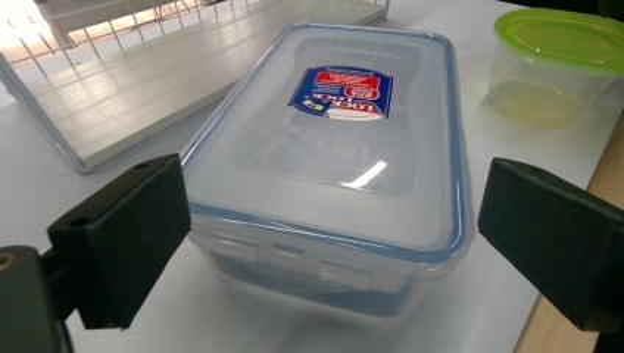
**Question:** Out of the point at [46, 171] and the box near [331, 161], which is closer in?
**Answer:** The box near [331, 161].

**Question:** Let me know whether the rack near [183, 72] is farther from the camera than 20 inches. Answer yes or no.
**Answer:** No.

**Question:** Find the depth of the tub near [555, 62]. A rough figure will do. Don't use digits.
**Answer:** Nine inches.

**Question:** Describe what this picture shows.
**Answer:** A clear plastic food container with a blue-rimmed lid sits between two dark gripper fingers on a white surface, with a green-lidded container and a white wire rack behind it.

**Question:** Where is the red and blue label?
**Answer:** It is on the lid of the large clear container.

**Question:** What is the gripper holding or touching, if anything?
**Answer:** Nothing, as far as can be seen

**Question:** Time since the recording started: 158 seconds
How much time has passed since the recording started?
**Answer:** 158 seconds

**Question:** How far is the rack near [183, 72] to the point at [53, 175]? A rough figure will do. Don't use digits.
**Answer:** Six inches.

